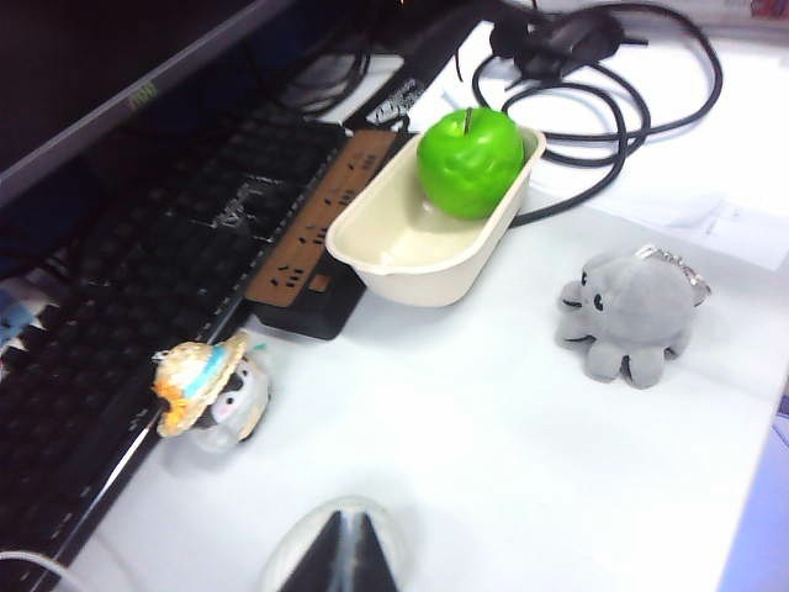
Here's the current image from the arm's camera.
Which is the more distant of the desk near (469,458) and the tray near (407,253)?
tray
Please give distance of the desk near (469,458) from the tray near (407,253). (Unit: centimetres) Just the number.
17.0
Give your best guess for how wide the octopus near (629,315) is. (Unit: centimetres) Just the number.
7.3
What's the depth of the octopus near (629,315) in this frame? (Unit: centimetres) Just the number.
31.3
